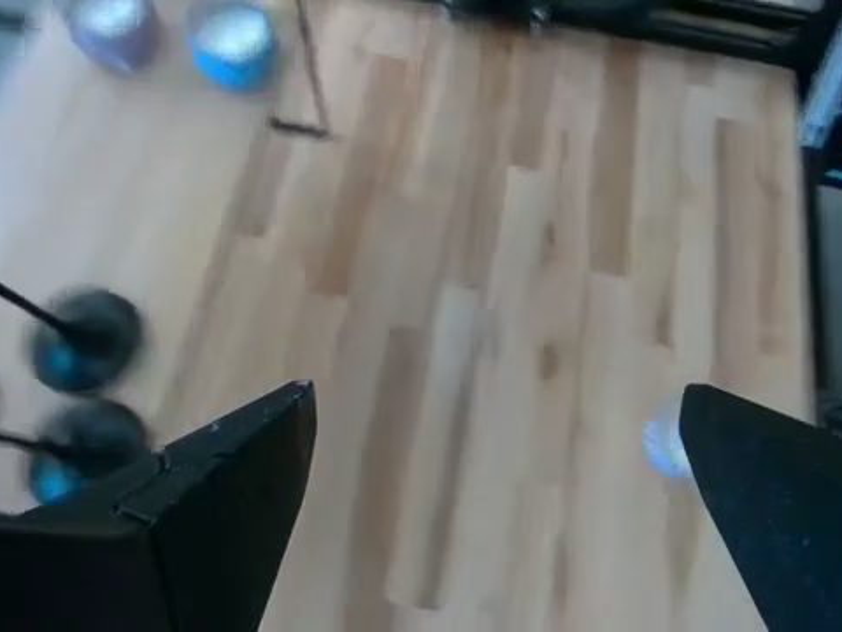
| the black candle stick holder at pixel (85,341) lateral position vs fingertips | 23 centimetres left. |
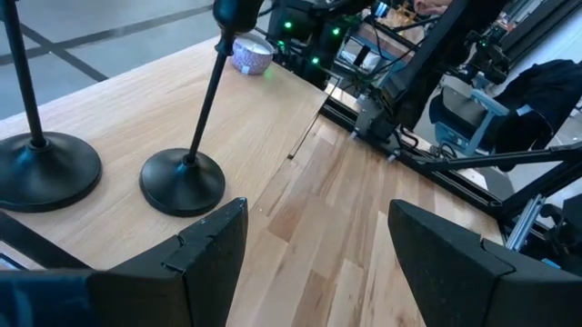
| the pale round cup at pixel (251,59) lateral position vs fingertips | 7 centimetres left. |
